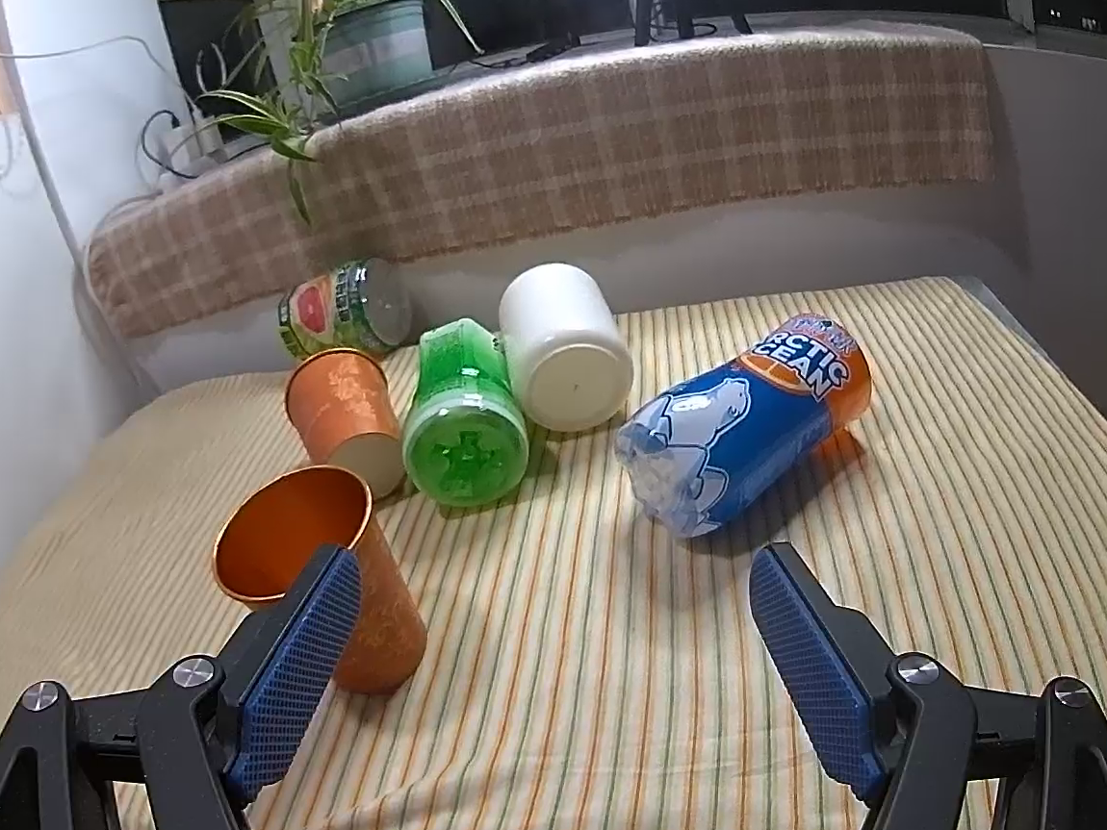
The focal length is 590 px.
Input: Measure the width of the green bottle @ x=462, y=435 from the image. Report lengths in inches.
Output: roughly 2.3in
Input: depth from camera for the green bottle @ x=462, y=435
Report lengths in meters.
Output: Approximately 0.292m.
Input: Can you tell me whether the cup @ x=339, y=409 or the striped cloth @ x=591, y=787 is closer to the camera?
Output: the striped cloth
